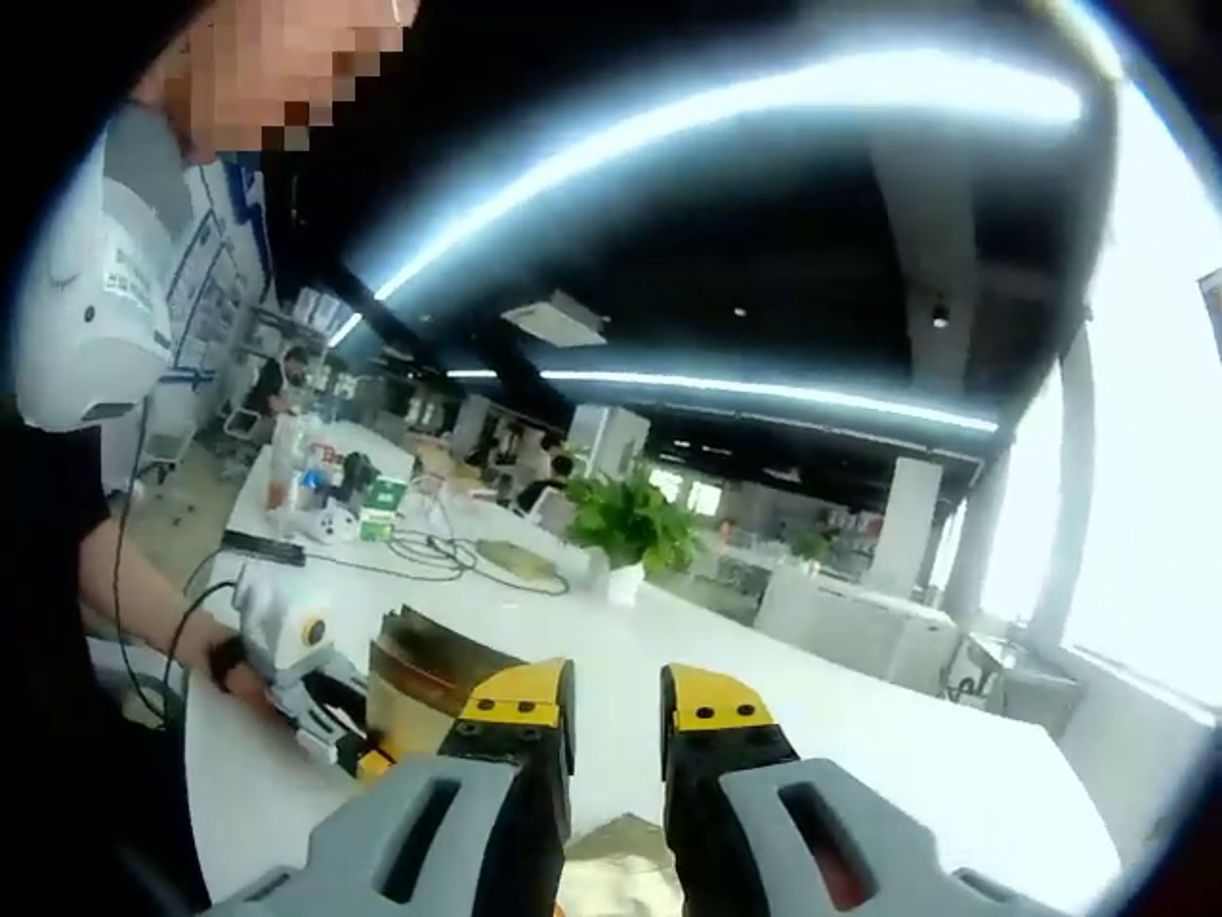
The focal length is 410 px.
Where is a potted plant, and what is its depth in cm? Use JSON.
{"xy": [625, 516], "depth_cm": 89.8}
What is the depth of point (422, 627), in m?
0.207
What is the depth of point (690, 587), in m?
3.849
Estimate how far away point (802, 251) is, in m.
2.241
